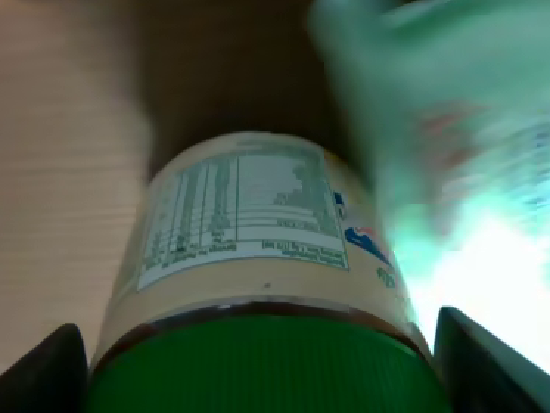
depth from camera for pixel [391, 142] Around 125 millimeters.
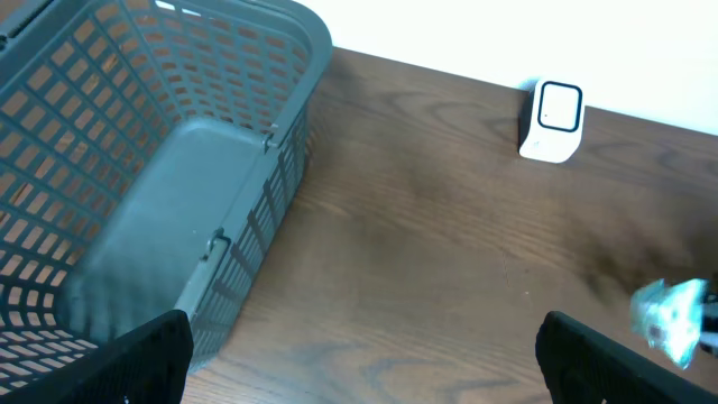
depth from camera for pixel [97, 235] Around 518 millimeters.
